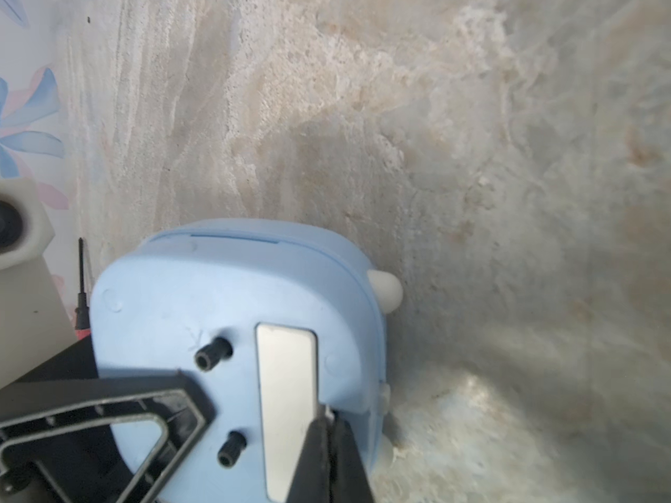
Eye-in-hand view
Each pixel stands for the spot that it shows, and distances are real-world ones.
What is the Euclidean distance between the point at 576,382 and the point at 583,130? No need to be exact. 6 centimeters
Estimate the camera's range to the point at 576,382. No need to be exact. 9 centimeters
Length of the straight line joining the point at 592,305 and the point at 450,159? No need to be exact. 5 centimeters
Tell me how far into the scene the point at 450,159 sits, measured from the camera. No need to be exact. 10 centimeters
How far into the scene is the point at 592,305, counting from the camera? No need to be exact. 8 centimeters
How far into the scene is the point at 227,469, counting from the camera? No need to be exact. 11 centimeters
